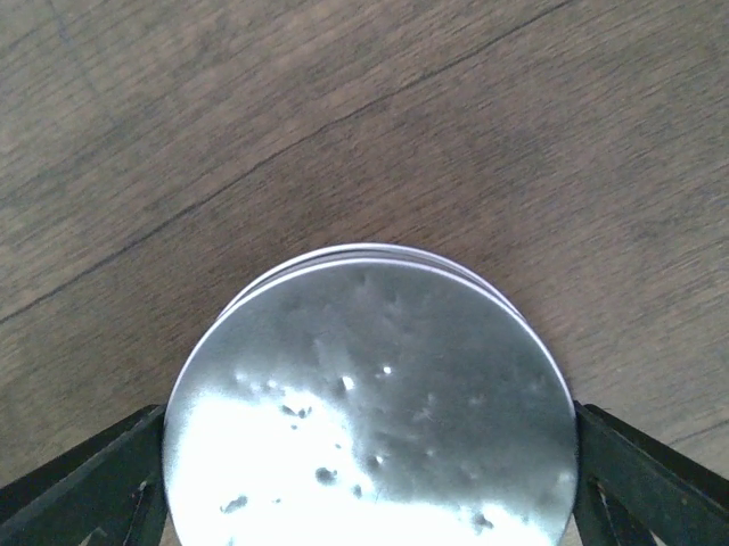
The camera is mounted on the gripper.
Distance from camera to the round silver lid near (369,374): does it exceed 3 centimeters? Answer: Yes.
how far away is the surface at (559,365) from the camera in this shot
In centimetres, please. Answer: Approx. 9.7 centimeters.
Estimate how far from the lens the surface at (611,421) is. In centimetres, please. Answer: Approx. 8.3 centimeters.
So how far away from us is the surface at (325,208) in this picture? In centimetres, please. Answer: Approx. 9.4 centimeters.
what is distance of the surface at (631,138) to the camera
In centimetres, please. Answer: Approx. 9.2 centimeters.
Taking depth into account, what's the distance between the surface at (611,421) and the round silver lid near (369,374)? In centimetres, please. Answer: Approx. 4.7 centimeters.
What is the distance between the camera and the surface at (187,159)? In centimetres, please. Answer: Approx. 9.2 centimeters.
Could you estimate how far the surface at (236,120) is from the camera? In centimetres, please. Answer: Approx. 9.2 centimeters.
